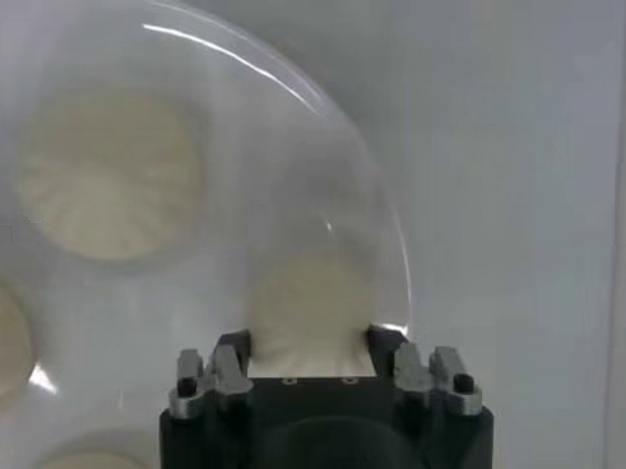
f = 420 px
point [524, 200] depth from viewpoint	301 mm
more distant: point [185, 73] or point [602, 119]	point [602, 119]
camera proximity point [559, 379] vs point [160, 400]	point [160, 400]
